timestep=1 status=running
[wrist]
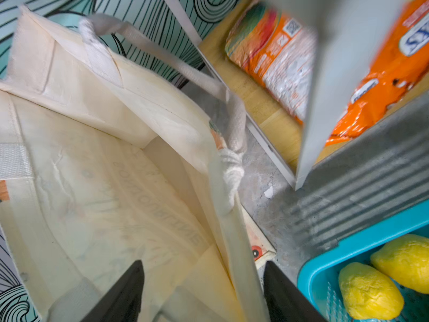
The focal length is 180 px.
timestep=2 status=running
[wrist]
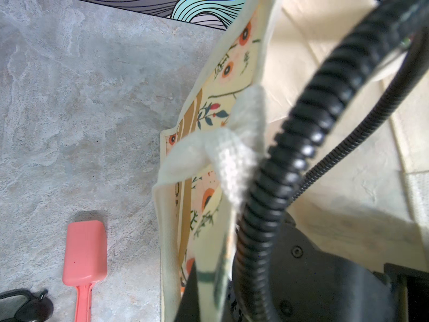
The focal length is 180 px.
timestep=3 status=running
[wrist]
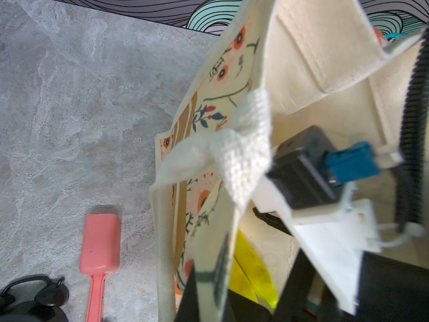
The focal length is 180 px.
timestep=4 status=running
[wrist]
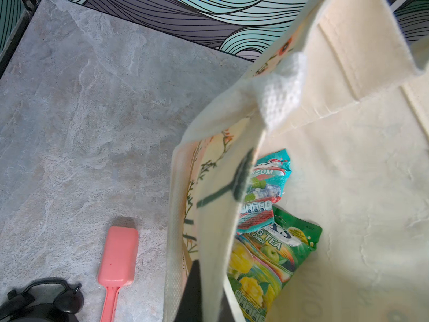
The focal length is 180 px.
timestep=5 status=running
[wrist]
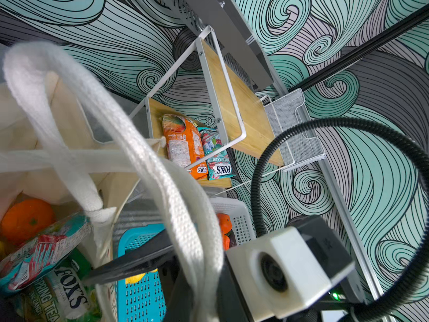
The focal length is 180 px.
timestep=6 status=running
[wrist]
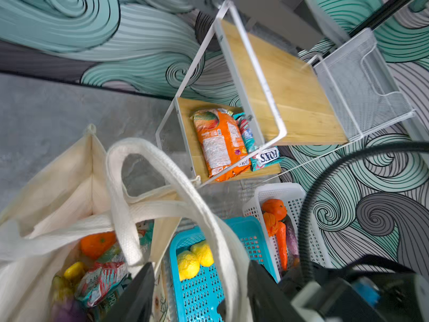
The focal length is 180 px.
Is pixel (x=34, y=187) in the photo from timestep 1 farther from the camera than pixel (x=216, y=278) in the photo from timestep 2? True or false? true
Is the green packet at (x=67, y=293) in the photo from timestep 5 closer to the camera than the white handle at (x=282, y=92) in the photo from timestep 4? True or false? false
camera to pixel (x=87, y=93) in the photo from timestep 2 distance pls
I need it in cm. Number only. 31.9
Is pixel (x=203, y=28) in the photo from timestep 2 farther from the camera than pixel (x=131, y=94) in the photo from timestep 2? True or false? true
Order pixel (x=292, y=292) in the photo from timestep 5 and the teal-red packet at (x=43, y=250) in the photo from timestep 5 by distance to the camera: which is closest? pixel (x=292, y=292) in the photo from timestep 5
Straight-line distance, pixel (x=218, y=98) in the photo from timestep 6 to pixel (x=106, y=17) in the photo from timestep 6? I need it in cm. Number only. 45.2
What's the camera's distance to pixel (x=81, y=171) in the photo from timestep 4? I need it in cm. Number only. 29.3
